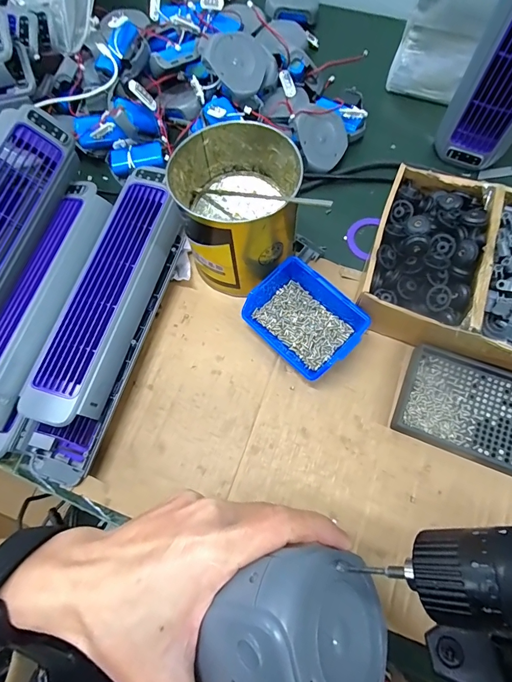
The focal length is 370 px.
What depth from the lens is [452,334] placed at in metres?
0.371

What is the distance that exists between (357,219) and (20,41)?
1.551 feet

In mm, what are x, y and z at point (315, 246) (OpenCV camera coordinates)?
(71, -112, 435)

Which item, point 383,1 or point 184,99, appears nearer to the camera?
point 184,99

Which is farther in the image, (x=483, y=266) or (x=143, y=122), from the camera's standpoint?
(x=143, y=122)

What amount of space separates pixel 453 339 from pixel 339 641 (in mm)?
293

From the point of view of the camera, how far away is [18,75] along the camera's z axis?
0.453m

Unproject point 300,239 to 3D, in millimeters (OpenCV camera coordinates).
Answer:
(53, -121, 436)

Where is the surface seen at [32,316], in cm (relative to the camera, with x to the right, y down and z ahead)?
(-23.1, -2.6, 37.9)

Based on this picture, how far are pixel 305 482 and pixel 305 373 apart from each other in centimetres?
10.5

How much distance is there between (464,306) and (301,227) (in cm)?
20.1

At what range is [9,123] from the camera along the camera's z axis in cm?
37.8

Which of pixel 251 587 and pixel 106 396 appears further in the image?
pixel 106 396

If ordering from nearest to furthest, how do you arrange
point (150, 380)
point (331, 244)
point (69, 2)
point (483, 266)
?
1. point (483, 266)
2. point (150, 380)
3. point (331, 244)
4. point (69, 2)

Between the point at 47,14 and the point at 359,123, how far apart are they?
1.425 ft

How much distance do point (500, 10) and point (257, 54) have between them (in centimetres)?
25.7

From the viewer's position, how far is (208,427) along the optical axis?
0.373 meters

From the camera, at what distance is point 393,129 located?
500 mm

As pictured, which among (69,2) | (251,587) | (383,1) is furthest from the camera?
(383,1)

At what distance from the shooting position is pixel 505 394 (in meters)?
0.357

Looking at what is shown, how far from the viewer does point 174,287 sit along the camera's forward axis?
0.425m

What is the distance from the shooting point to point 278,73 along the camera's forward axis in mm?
487

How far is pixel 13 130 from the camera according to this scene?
379 mm
